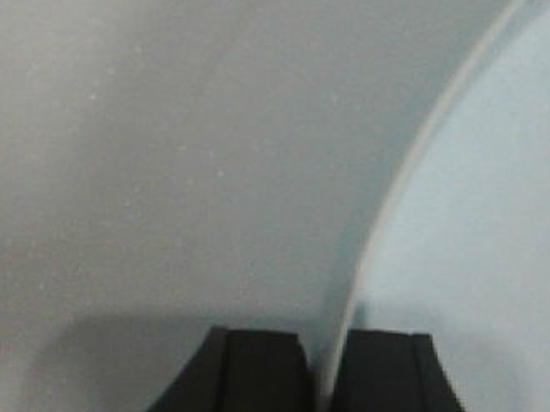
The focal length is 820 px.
Let me know the depth of the point at (478, 221). (Unit: centimeters) Format: JSON
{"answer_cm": 13.1}
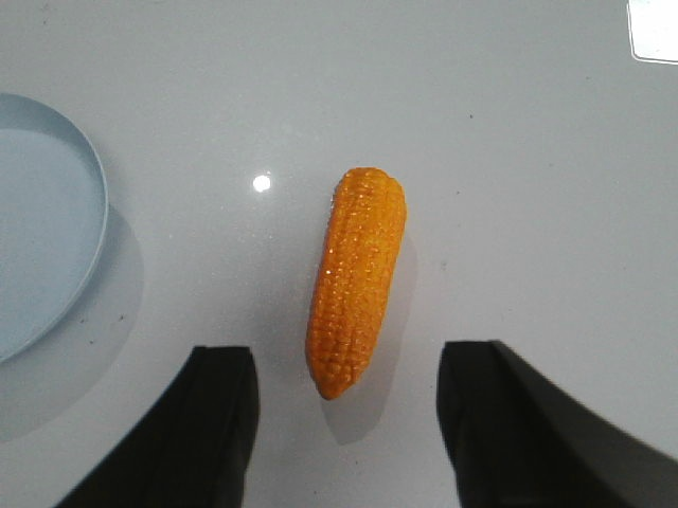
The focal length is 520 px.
Let me know the depth of the point at (535, 148). (Unit: centimeters) Format: JSON
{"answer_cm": 36.2}
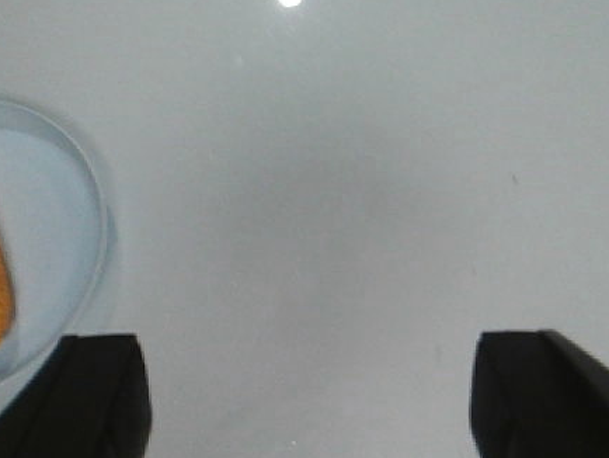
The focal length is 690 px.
Let me know the depth of the point at (184, 457). (Unit: centimeters) Format: JSON
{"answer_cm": 40.2}
